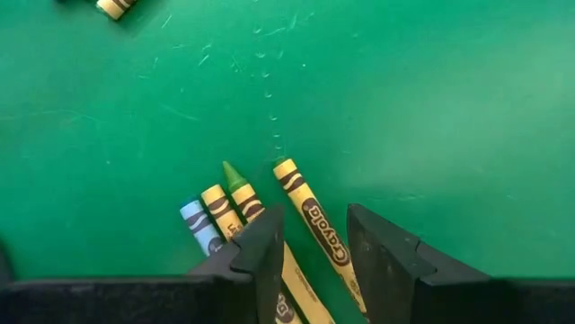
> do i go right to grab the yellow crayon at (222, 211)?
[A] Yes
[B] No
B
